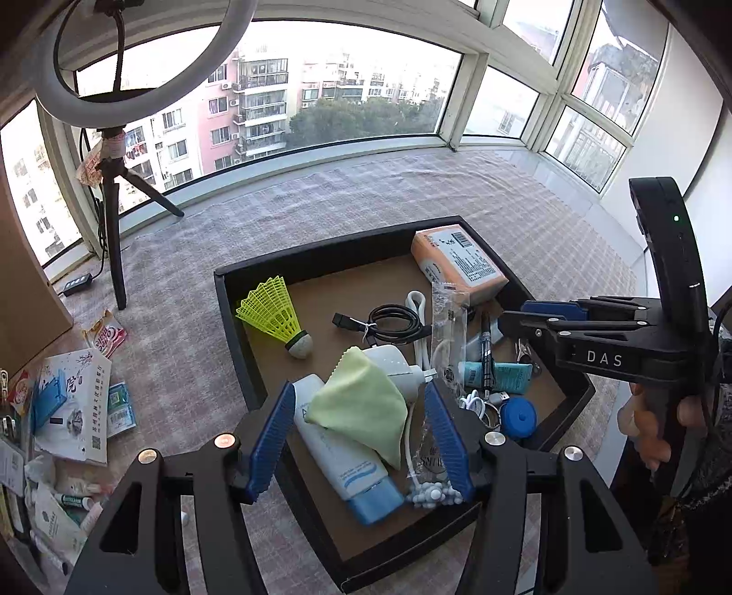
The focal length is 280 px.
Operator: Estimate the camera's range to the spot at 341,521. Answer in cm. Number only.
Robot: 19.3
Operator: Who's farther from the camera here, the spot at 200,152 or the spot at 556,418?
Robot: spot at 200,152
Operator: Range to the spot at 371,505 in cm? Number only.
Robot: 18.4
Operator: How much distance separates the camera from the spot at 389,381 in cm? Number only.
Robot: 21.0
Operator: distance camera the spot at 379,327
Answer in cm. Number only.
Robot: 31.1
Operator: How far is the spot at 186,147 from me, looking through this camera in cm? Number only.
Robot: 34.4
